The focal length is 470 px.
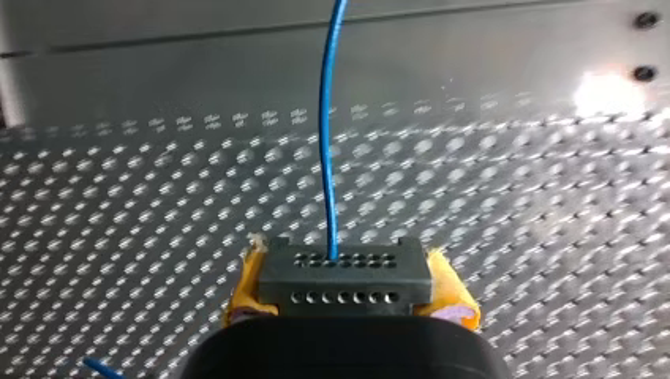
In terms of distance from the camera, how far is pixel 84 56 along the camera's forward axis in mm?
322

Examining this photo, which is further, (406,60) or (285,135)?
(285,135)

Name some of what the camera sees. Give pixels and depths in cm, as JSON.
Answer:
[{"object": "perforated desk", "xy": [613, 90], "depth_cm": 28.1}, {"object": "grey perforated connector block", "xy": [343, 278], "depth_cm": 11.1}]

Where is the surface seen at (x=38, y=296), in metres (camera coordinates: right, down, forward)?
(-0.235, 0.074, 0.377)

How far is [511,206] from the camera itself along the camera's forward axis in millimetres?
306

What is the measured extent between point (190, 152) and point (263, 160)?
0.052 metres

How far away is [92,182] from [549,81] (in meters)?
0.314

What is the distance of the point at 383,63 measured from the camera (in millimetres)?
295

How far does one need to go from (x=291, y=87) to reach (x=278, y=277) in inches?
8.52

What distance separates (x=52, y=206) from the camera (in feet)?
1.164

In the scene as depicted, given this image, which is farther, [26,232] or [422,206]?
[26,232]

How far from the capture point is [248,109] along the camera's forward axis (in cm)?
31.5

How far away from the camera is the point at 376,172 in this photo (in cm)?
31.3

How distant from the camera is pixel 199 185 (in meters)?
0.334

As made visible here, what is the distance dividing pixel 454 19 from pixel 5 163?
13.02 inches

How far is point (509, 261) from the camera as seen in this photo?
315 mm

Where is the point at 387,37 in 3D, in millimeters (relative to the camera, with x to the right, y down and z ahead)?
(31, -101, 291)

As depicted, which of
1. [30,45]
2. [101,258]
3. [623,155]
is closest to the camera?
[623,155]
